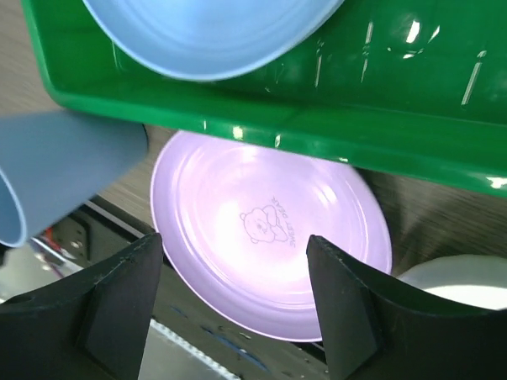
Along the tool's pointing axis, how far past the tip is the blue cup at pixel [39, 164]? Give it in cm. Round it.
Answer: Around 7 cm.
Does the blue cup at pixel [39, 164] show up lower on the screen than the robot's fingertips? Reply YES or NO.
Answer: NO.
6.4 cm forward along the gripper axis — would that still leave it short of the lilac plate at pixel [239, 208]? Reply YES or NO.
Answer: YES.
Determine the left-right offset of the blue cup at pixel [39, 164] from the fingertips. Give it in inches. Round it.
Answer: Left 5 in.
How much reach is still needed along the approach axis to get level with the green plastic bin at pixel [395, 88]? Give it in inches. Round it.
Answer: Around 3 in.
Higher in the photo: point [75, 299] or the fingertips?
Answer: The fingertips.
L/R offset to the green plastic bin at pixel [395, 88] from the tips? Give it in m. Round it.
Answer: Right 0.09 m.
